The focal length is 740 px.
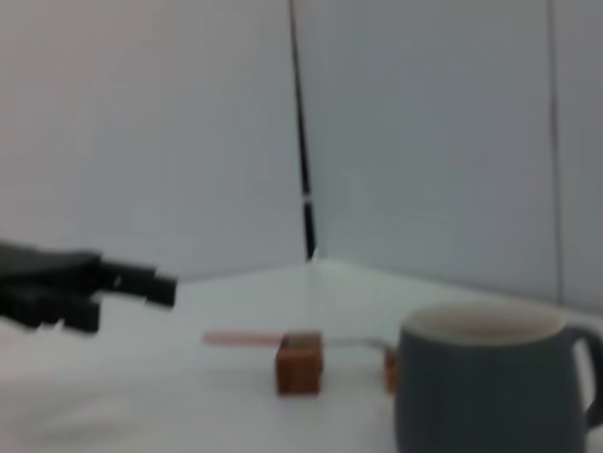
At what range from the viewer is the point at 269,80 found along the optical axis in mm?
984

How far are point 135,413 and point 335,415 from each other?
0.455ft

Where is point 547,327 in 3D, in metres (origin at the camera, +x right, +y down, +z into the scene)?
(0.120, 0.049, 0.367)

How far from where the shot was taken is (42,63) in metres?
0.838

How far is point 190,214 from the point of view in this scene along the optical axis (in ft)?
3.114

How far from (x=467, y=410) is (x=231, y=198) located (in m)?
0.668

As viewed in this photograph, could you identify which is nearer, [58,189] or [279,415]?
[279,415]

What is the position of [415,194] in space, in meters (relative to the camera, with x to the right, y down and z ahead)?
(0.133, -0.037, 0.864)

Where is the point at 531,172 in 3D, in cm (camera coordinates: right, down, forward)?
(22.2, -5.2, 72.3)

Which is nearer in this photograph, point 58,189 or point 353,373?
point 353,373

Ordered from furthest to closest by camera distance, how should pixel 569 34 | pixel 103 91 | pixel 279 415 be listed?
pixel 103 91 > pixel 569 34 > pixel 279 415

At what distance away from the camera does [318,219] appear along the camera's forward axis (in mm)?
1038

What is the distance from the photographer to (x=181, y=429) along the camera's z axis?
18.95 inches

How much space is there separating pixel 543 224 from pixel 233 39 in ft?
1.505

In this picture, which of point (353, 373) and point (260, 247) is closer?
point (353, 373)

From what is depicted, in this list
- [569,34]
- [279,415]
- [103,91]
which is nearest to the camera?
[279,415]

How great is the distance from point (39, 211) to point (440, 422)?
0.635m

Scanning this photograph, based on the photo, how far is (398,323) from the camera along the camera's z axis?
0.701 meters

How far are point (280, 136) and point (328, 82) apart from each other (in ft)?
0.325

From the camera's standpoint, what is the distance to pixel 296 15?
0.994 metres

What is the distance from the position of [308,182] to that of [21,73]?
1.308ft

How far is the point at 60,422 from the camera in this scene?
1.657 feet

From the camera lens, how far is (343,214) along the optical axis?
0.987 meters
